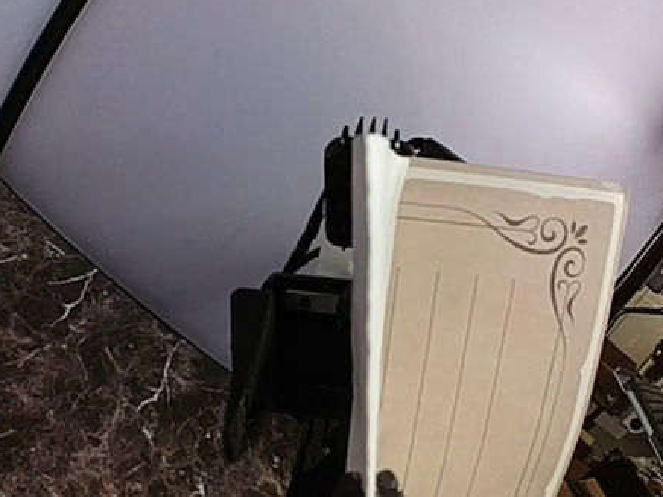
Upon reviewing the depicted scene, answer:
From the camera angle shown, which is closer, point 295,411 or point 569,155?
point 295,411

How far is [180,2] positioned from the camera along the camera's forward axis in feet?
2.404

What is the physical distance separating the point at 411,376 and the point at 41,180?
880mm

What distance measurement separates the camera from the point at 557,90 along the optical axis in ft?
2.356

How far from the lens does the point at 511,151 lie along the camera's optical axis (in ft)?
2.462

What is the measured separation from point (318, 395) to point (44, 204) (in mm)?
784

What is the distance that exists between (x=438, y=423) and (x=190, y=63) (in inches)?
29.13

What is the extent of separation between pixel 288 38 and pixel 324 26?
2.27 inches

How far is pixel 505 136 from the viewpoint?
29.34 inches

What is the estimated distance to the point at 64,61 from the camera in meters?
0.771

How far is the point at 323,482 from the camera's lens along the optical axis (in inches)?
26.10

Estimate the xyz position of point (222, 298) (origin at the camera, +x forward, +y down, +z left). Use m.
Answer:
(0.849, 0.083, 0.179)

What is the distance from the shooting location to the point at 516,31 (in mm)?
701

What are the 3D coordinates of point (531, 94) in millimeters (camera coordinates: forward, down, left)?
(724, -230, -301)

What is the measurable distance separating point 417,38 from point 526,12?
0.576ft

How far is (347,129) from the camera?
75.7cm

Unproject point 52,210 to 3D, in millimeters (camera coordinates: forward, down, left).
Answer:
(834, -61, 494)

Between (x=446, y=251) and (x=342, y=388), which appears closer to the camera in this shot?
(x=446, y=251)

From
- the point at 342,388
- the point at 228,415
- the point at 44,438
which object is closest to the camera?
the point at 228,415

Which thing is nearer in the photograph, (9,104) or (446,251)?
(446,251)

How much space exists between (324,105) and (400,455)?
2.191 ft

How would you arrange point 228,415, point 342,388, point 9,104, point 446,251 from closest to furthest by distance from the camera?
point 446,251
point 228,415
point 342,388
point 9,104

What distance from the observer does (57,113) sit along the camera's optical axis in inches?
31.23
